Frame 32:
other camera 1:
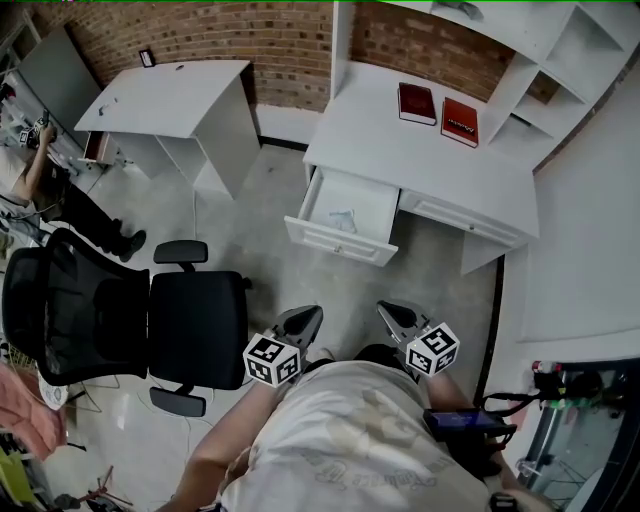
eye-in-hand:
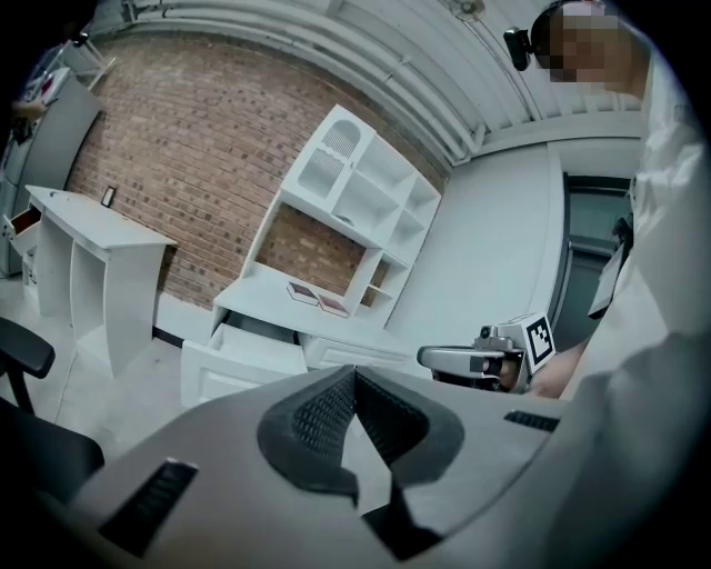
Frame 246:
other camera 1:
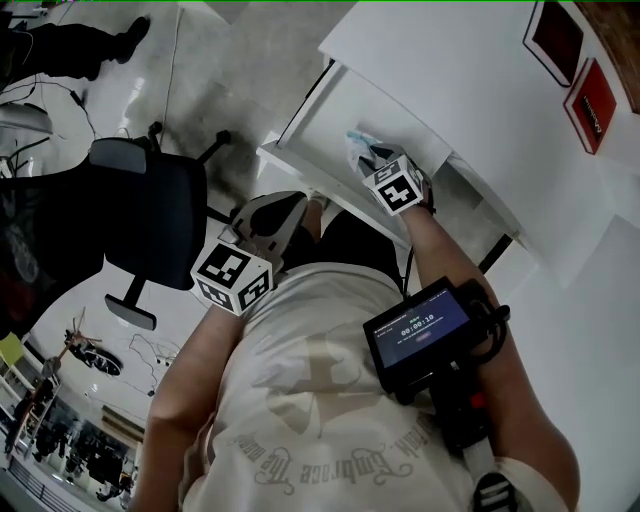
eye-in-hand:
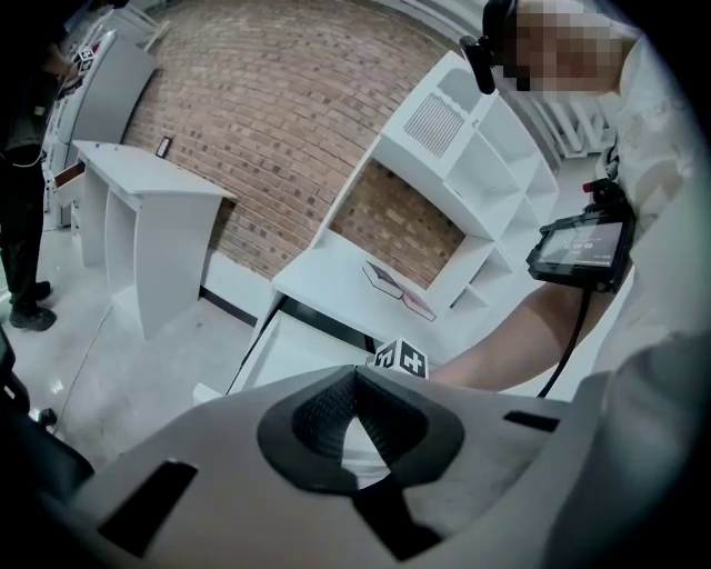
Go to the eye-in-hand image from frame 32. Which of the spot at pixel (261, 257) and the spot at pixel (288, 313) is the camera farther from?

I'd go with the spot at pixel (261, 257).

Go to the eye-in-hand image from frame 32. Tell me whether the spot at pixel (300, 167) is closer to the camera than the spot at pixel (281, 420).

Nope

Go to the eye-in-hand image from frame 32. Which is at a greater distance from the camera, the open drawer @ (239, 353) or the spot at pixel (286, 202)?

The spot at pixel (286, 202) lies farther out.

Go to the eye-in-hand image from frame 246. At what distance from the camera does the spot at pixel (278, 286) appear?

The depth is 31.0cm.

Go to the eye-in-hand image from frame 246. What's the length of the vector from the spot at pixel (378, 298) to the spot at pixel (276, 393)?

Looks like 55.2cm.

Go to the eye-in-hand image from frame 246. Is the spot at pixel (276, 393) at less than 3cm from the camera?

Nope

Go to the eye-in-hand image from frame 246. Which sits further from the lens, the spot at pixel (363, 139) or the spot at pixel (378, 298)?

The spot at pixel (363, 139) lies farther out.

